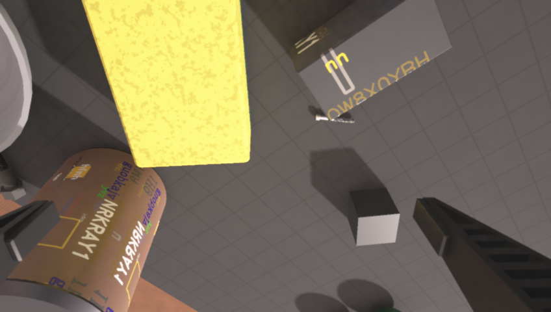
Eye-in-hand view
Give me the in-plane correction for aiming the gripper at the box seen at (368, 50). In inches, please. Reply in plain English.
Adjust 2.2 inches to the right and 1.4 inches up.
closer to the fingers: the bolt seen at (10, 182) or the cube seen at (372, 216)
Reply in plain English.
Looks like the cube.
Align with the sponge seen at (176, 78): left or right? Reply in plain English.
Should be left.
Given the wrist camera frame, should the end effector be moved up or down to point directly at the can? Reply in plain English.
Nudge it down.
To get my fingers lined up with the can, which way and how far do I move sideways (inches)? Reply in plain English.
About 3.1 inches to the left, I think.
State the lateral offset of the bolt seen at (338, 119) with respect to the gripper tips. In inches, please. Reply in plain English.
Best guess: 2.2 inches to the right.
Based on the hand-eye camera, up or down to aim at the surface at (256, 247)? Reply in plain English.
Head down to aim at the surface at (256, 247).
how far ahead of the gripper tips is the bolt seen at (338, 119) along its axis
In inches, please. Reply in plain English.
The bolt seen at (338, 119): 4.7 inches.
